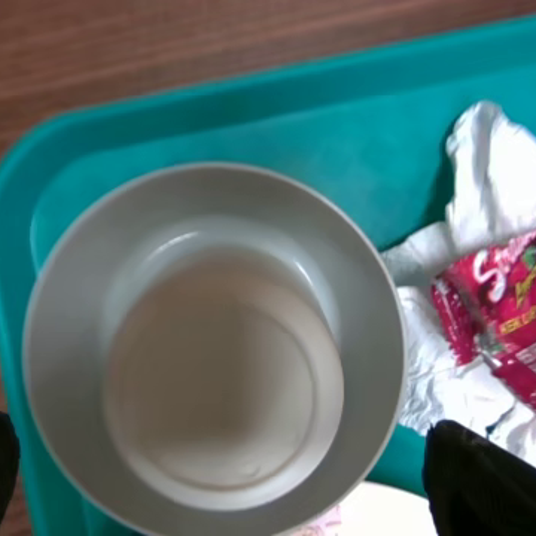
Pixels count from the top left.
For the tool to point directly at the teal serving tray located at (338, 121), does it move up or down in the camera picture?

up

How far forward along the gripper's pointing direction does the teal serving tray sit relative to the gripper's fingertips? Report lengths in cm. Digits only.

12.9

Is the teal serving tray located at the right of the gripper, in this picture?

Yes

